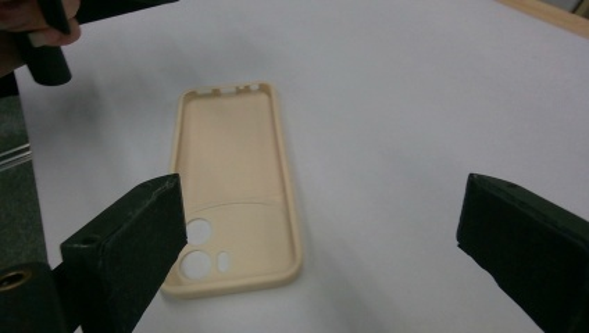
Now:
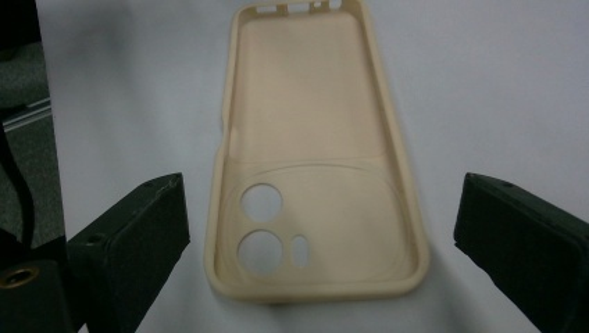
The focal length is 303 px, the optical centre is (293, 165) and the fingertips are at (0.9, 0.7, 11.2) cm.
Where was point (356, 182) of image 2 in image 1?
[262, 213]
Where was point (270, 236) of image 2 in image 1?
[202, 254]
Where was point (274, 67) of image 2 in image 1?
[209, 134]
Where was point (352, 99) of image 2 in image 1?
[262, 155]
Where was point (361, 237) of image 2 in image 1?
[263, 248]
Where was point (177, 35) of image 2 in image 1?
[136, 111]
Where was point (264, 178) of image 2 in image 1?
[199, 214]
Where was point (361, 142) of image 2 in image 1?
[267, 185]
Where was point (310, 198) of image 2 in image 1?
[231, 226]
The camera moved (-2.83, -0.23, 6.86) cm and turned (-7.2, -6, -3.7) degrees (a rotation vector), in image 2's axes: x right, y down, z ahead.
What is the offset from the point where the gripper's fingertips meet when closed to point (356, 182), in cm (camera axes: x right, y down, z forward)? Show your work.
Match in image 1: (262, 213)
Lens distortion: small
With the camera's turn undone = (262, 213) rotated by (7.2, 6, 3.7) degrees = (292, 173)
Disparity in x = 292 − 356 = -64 px
Pixels from centre = 292 − 293 = -1 px
Depth = (focal length × move right − pixels from centre × move ahead) / disparity = (303 × (-2.83) − (-1) × 6.86) / (-64) = (-857.49 − (-6.86)) / (-64) = -850.63 / (-64) = 13.3 cm
Right of the camera = (x − centre x) × depth / focal length = (356 − 293) × 13.3 / 303 = 2.8 cm
Down from the camera = (y − centre y) × depth / focal length = (182 − 165) × 13.3 / 303 = 0.7 cm
From the fingertips = (right, down, depth) − fingertips = (2.8, 0.7, 13.3) − (0.9, 0.7, 11.2) = (1.9, 0.0, 2.1) cm
If I closed now, would that point be between the fingertips? no
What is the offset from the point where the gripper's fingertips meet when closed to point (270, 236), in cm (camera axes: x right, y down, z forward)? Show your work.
Match in image 1: (202, 254)
Lens distortion: small
With the camera's turn undone = (202, 254) rotated by (7.2, 6, 3.7) degrees = (234, 207)
Disparity in x = 234 − 270 = -36 px
Pixels from centre = 234 − 293 = -59 px
Depth = (focal length × move right − pixels from centre × move ahead) / disparity = (303 × (-2.83) − (-59) × 6.86) / (-36) = (-857.49 − (-404.74)) / (-36) = -452.75 / (-36) = 12.6 cm
Right of the camera = (x − centre x) × depth / focal length = (270 − 293) × 12.6 / 303 = -1.0 cm
Down from the camera = (y − centre y) × depth / focal length = (236 − 165) × 12.6 / 303 = 3.0 cm
From the fingertips = (right, down, depth) − fingertips = (-1.0, 3.0, 12.6) − (0.9, 0.7, 11.2) = (-1.9, 2.3, 1.4) cm
If I closed now, would that point be between the fingertips? no
